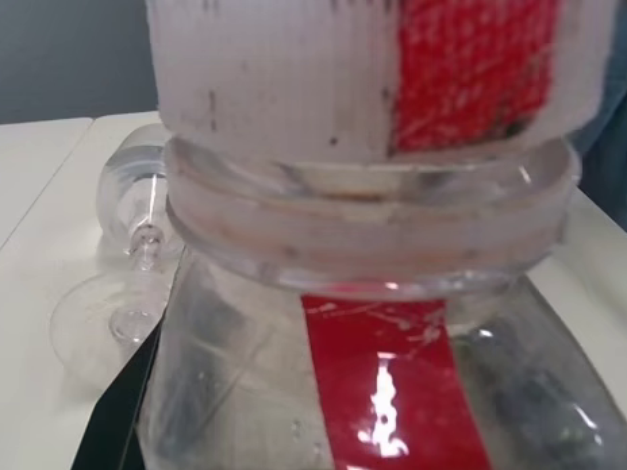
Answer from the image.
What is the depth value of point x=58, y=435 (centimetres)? About 21.8 cm.
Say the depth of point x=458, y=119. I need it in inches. About 4.3 in.
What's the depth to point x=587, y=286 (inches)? About 11.6 in.
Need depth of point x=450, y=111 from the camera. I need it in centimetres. About 10.8 cm.
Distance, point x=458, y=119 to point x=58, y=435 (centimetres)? About 20.6 cm.
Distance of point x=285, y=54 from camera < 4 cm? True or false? False.
